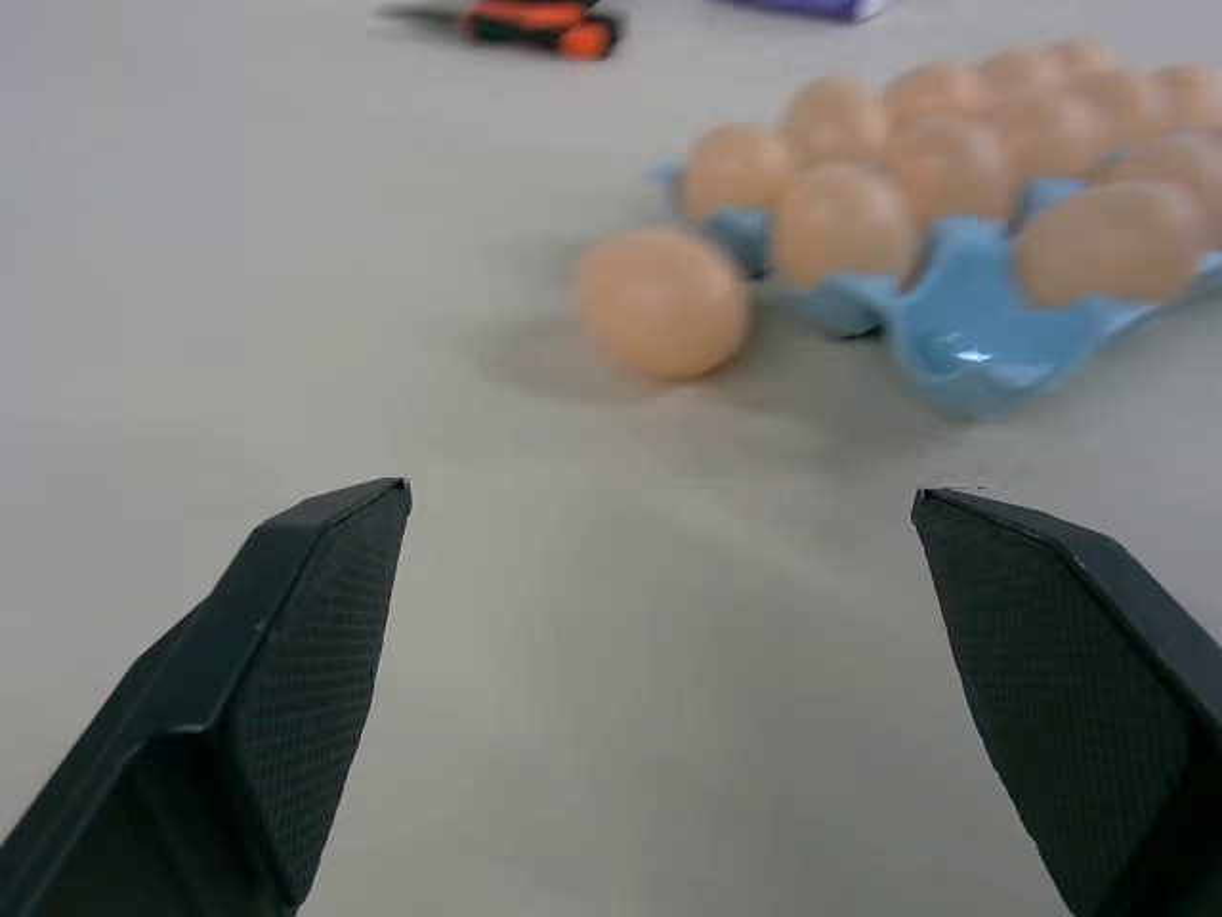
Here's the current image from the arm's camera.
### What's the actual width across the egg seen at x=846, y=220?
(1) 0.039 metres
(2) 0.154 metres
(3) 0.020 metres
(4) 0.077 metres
(1)

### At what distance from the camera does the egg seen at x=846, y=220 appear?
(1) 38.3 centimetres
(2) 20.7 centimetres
(2)

